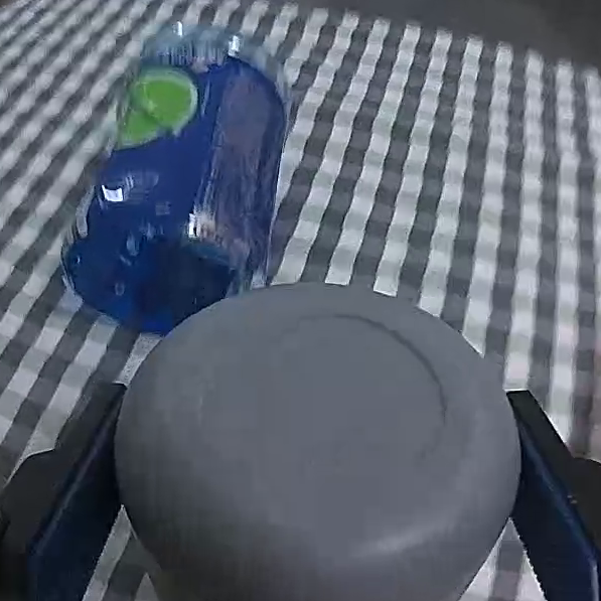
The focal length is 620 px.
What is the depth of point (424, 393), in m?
0.09
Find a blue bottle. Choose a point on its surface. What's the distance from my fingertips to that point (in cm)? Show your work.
Where the fingertips would meet: pixel (321, 404), depth: about 12.9 cm
Blue bottle: pixel (174, 222), depth: about 17.4 cm
Forward = object depth - fingertip depth = 17.4 - 12.9 = 4.5 cm
Right of the fingertips: about -4.1 cm
Down from the fingertips: about -3.9 cm
Total distance = sqrt(forward^2 + right^2 + down^2) = sqrt(4.5^2 + (-4.1)^2 + (-3.9)^2) = 7.2 cm
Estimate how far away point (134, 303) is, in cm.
20.0
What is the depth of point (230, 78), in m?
0.22
